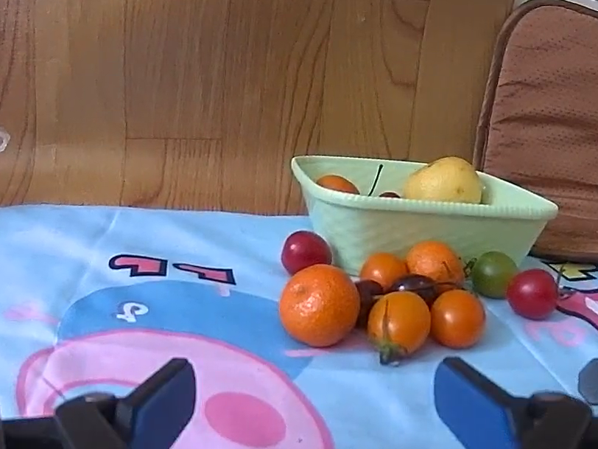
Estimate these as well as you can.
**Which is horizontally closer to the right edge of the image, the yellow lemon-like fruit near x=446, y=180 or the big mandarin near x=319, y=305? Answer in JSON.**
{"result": "the yellow lemon-like fruit"}

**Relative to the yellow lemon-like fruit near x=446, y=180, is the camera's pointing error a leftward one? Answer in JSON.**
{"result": "yes"}

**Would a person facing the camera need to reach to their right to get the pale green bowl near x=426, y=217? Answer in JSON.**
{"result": "no"}

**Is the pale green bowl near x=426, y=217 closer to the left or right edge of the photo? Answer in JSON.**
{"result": "right"}

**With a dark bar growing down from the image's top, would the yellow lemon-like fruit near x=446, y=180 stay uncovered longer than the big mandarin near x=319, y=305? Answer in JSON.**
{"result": "no"}

